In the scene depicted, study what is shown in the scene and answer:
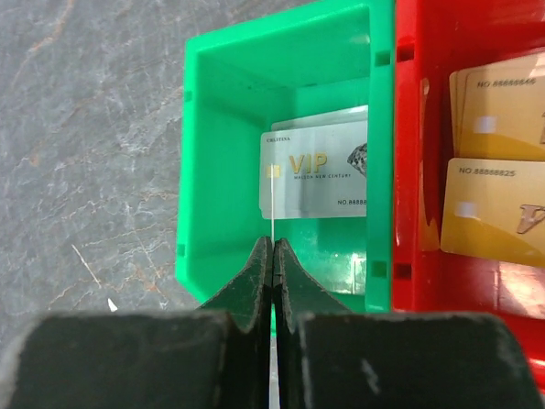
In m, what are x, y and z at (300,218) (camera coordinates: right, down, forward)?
(0.020, 0.010, 0.254)

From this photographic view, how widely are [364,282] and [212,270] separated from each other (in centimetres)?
9.7

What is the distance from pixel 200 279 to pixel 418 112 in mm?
146

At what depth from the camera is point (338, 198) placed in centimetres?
22.2

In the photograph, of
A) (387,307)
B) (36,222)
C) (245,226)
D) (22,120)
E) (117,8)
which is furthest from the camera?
(22,120)

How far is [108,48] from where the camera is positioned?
387mm

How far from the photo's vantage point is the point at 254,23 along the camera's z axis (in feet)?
0.619

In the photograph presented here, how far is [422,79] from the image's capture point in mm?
150

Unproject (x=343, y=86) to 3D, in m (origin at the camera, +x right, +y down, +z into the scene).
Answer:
(0.047, -0.078, 0.237)

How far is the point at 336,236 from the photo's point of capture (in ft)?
0.787

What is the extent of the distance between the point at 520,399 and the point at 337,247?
0.696 ft

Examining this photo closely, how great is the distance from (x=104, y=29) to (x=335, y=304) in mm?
426

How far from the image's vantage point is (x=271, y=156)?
24.8 cm

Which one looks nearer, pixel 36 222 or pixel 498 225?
pixel 498 225

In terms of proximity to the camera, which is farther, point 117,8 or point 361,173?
point 117,8

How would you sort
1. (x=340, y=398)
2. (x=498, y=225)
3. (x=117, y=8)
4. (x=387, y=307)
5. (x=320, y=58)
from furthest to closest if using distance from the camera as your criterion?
(x=117, y=8) > (x=320, y=58) > (x=498, y=225) > (x=387, y=307) > (x=340, y=398)

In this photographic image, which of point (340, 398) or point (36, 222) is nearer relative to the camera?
point (340, 398)

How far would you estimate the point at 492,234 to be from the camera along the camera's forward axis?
184 millimetres

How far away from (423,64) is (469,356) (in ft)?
0.489

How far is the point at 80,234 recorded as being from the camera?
0.394 meters

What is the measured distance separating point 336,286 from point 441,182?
0.310ft

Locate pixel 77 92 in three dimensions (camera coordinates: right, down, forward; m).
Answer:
(-0.224, -0.129, 0.413)

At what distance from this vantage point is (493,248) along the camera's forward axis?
0.184 metres
